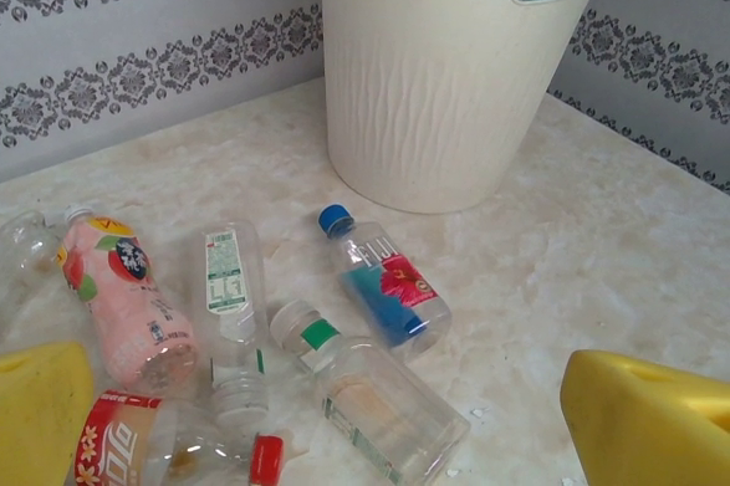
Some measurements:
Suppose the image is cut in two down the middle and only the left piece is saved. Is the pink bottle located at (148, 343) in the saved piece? yes
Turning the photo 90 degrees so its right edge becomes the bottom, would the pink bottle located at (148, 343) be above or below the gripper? above
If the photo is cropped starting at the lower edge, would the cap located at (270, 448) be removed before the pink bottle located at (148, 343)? yes
